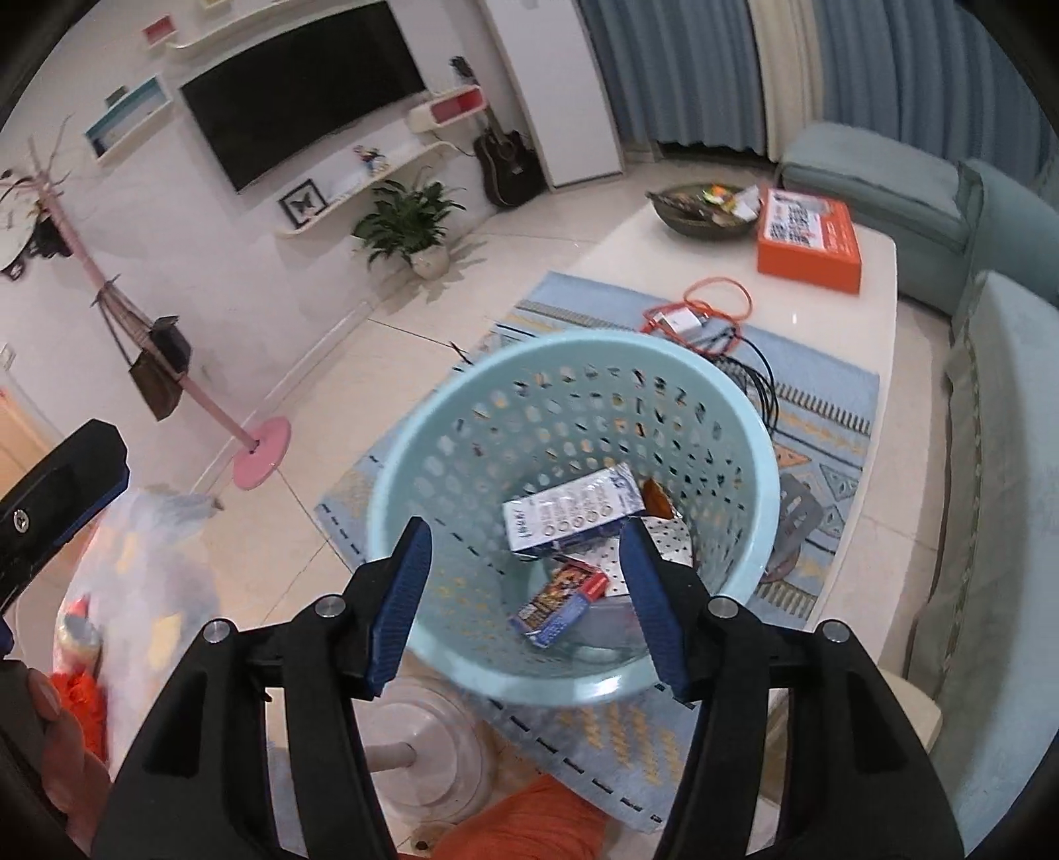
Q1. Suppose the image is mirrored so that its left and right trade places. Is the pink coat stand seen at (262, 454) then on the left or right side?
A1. right

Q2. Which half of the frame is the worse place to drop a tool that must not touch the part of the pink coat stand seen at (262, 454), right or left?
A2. left

